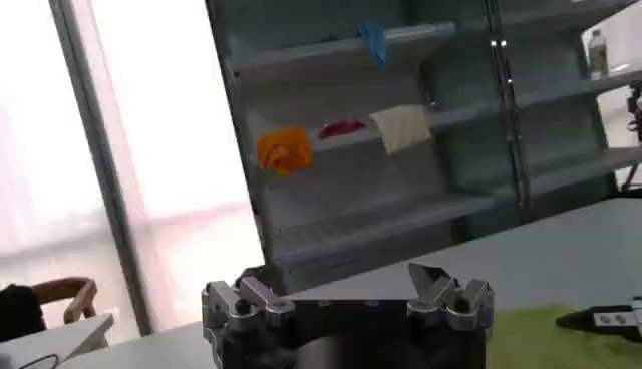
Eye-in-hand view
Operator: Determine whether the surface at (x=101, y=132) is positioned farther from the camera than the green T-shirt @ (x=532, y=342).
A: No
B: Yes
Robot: B
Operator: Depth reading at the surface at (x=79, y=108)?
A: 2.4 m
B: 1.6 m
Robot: B
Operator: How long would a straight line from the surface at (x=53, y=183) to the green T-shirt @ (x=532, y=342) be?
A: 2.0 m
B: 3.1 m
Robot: A
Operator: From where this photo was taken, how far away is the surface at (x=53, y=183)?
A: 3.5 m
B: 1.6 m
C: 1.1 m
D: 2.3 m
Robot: B
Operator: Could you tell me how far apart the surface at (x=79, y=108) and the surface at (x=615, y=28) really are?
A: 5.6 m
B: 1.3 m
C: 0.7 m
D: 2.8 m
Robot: D
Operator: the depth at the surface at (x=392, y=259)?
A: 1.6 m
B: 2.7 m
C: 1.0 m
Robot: A
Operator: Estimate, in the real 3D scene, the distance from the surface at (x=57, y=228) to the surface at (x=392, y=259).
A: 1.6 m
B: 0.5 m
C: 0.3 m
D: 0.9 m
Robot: A
